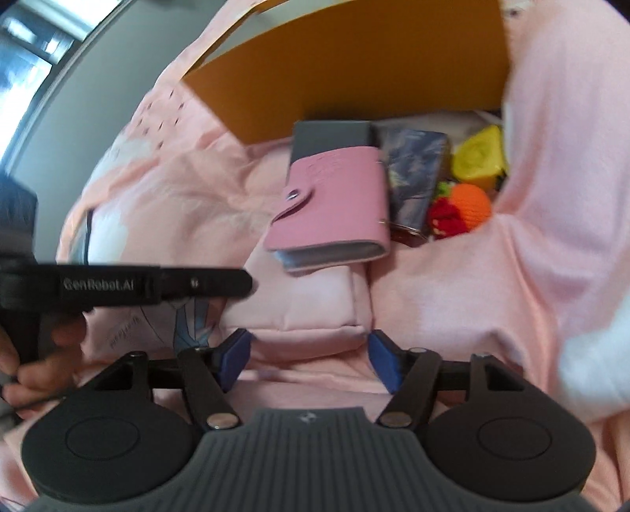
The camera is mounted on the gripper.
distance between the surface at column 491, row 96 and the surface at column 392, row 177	120 millimetres
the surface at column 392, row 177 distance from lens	226 millimetres
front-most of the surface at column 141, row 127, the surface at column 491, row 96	the surface at column 491, row 96
